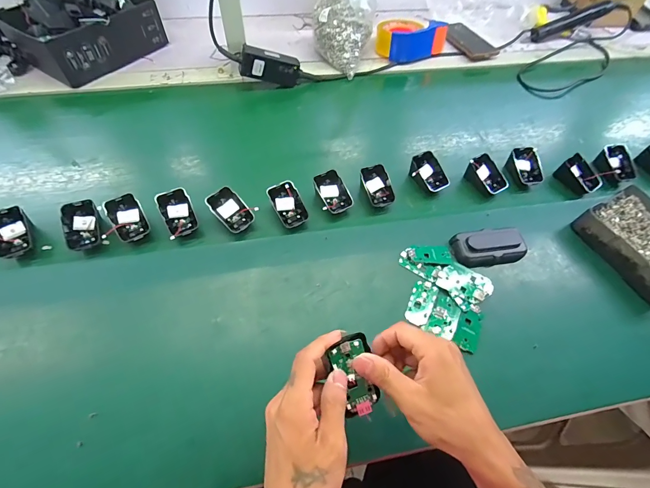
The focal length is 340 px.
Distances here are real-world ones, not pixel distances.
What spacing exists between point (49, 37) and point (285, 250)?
1.955 ft

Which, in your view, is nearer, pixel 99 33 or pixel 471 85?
pixel 99 33

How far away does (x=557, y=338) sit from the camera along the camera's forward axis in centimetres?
46.0

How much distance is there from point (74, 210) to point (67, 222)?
0.018 metres

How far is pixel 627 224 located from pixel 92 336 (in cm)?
78.6

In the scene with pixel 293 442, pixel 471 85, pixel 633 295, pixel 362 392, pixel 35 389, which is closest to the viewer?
pixel 293 442

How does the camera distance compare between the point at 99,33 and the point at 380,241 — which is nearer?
the point at 380,241

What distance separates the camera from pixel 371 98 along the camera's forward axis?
807 mm

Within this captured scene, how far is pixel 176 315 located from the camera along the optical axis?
17.32 inches

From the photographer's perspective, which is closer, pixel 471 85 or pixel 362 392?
pixel 362 392

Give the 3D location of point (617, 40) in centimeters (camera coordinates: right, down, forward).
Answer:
(77.6, -54.2, 88.0)

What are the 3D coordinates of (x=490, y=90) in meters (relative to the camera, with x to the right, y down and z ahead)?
(0.374, -0.348, 0.752)

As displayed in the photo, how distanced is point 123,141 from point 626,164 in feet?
3.648

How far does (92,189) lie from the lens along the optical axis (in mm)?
543

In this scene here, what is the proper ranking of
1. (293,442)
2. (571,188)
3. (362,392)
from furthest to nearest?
(571,188) > (362,392) > (293,442)

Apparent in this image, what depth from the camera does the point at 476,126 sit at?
0.677 m

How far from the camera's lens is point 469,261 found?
48.9 cm

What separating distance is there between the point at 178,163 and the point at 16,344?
0.627 metres

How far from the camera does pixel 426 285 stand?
1.546ft

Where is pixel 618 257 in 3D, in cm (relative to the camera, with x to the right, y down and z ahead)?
(43.4, 2.0, 49.6)

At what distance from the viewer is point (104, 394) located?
1.273 ft

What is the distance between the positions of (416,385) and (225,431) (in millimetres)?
234

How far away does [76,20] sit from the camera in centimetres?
68.3
